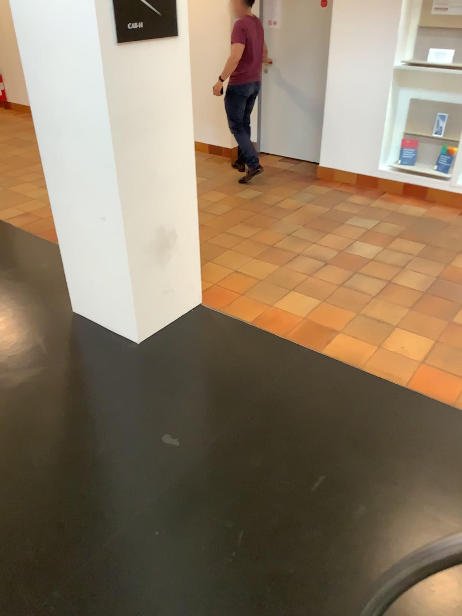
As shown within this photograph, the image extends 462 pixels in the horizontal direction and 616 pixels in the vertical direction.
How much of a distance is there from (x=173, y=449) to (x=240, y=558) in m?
0.61

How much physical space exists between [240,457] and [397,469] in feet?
2.26

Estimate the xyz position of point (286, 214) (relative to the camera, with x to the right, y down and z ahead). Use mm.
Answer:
(522, -808, 4734)

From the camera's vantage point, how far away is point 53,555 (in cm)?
191

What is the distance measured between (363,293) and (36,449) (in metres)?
2.28

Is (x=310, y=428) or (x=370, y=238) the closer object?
(x=310, y=428)

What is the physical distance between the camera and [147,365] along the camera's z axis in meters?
2.88

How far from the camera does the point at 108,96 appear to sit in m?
2.35

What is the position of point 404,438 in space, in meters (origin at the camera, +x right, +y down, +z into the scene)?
(0.82, 0.64, 2.39)

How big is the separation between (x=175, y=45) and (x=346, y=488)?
2231 mm

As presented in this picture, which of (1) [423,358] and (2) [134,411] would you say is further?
(1) [423,358]

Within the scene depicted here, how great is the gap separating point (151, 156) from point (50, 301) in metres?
1.40

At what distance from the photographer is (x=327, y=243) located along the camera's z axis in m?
4.20

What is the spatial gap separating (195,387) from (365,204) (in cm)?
303

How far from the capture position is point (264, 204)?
4.94 m

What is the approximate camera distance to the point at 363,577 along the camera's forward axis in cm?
183

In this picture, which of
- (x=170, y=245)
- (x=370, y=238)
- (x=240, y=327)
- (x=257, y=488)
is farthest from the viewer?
(x=370, y=238)

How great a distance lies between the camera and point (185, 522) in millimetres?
2029

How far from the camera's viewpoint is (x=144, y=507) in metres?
2.08

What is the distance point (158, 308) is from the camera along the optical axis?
3082 millimetres

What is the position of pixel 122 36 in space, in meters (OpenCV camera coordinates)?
(-0.48, -1.18, 2.27)

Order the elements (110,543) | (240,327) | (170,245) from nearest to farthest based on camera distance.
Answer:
(110,543) → (170,245) → (240,327)
